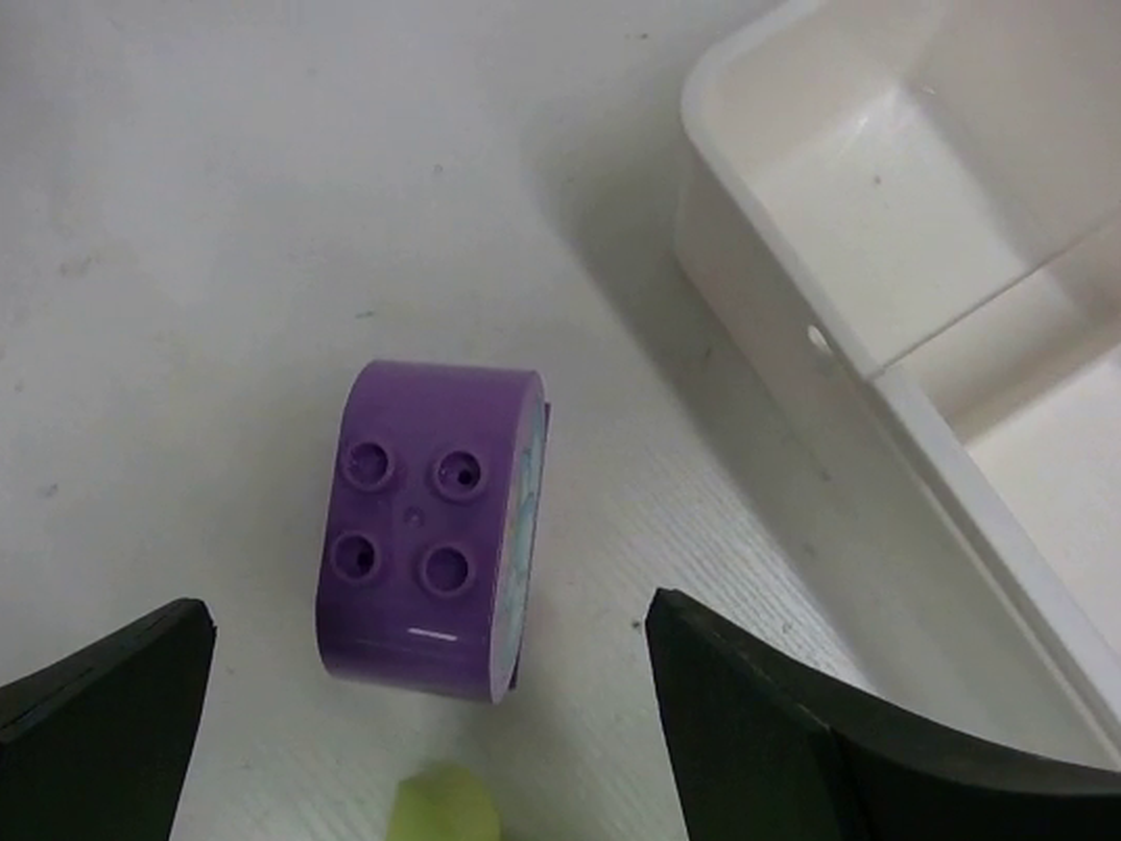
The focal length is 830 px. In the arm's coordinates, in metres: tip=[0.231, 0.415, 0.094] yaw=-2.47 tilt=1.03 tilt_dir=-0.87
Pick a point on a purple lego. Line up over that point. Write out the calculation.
Purple lego: pixel (437, 478)
Spot straight below the gripper: (427, 613)
Error right in the picture ≈ 0.003 m
Error up in the picture ≈ 0.021 m
Picture right, in the arm's axes = (cos(yaw), sin(yaw)) = (cos(-2.47), sin(-2.47)) = (-0.783, -0.622)
Picture up, in the arm's axes = (-sin(yaw), cos(yaw)) = (0.622, -0.783)
Move = error right · picture right + error up · picture up = 0.003 · (-0.783, -0.622) + 0.021 · (0.622, -0.783) = (0.011, -0.018) m
New position = tip + move = (0.231, 0.415) + (0.011, -0.018) = (0.242, 0.397) m
Length of the move = √(0.011² + (-0.018)²) = 0.021 m
Lined up before the move (within 0.02 m)? 0.021 ≥ 0.02, so no
